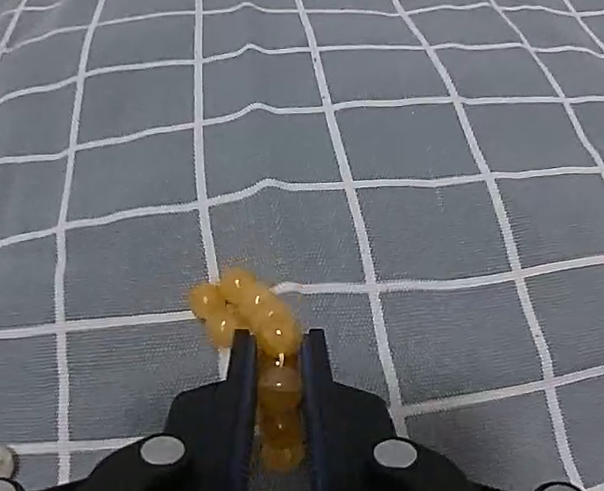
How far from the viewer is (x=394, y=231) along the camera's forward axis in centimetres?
16.8

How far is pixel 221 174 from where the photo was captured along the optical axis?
0.18 meters

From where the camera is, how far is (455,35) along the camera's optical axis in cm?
22.2

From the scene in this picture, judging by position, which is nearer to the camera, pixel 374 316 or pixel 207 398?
pixel 207 398

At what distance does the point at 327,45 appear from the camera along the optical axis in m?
0.22

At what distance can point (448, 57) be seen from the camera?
212 millimetres

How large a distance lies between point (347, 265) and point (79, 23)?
0.576 feet

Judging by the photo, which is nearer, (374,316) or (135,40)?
(374,316)

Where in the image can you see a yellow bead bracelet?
[248, 308]

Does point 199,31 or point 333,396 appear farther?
point 199,31

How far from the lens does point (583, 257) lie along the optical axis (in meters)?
0.16

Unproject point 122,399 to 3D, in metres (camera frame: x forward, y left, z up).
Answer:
(0.142, 0.050, -0.044)

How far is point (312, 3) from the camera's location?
0.24 metres

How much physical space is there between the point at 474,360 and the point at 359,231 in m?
0.05

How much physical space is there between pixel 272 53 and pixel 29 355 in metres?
0.15

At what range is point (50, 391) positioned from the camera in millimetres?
141

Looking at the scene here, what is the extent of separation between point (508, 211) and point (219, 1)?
16.3 centimetres

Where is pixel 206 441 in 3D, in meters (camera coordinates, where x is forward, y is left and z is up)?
(0.084, 0.016, -0.032)
